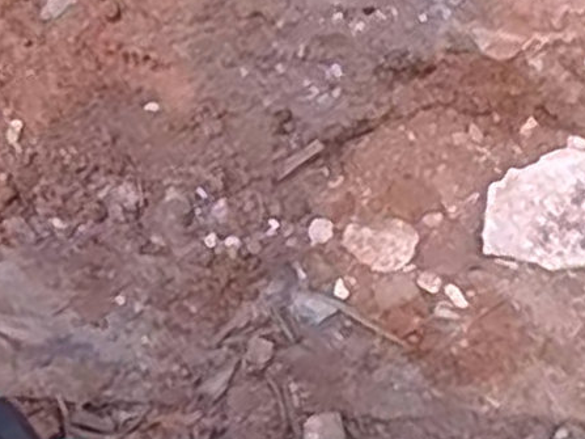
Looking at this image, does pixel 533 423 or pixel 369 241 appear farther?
pixel 369 241

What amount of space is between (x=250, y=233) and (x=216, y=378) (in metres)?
0.129

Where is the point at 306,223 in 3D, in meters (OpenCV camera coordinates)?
(0.013, 0.003, 0.847)

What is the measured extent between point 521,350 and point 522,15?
264mm

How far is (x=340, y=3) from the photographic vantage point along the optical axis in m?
0.768

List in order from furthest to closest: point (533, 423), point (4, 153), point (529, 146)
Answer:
1. point (4, 153)
2. point (529, 146)
3. point (533, 423)

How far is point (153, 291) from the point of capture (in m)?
0.829

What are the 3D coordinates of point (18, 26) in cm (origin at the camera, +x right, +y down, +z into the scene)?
(-25.5, -17.9, 88.0)

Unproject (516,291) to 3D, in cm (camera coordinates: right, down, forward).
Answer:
(18.3, 5.8, 78.0)

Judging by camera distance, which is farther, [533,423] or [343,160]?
[343,160]

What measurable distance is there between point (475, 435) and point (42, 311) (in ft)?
1.249

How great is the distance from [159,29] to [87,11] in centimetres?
7.5

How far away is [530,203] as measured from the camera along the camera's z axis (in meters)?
0.794

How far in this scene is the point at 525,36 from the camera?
73.2 cm

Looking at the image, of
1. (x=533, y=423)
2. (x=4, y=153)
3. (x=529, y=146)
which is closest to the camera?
(x=533, y=423)

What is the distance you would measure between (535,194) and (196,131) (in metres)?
0.300

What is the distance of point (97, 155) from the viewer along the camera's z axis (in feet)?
2.844

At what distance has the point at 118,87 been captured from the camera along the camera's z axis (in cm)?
85.4

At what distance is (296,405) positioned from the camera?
77.5 centimetres

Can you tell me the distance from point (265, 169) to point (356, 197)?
0.085 meters

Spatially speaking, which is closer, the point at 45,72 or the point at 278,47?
the point at 278,47

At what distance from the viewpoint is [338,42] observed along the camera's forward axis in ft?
2.565

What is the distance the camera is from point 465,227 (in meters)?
0.810
